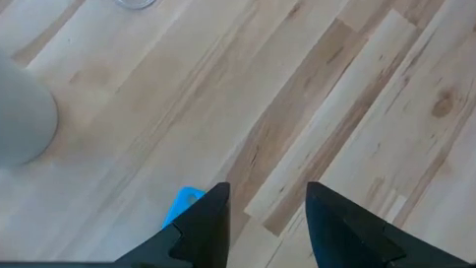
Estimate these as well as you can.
Prompt: How much approach distance remains between the fingertips and the white plant pot at pixel (1,130)?
Response: 120 millimetres.

Prompt: Estimate the left/right move needed to align the gripper with the white plant pot at pixel (1,130).
Response: Left: 185 millimetres.

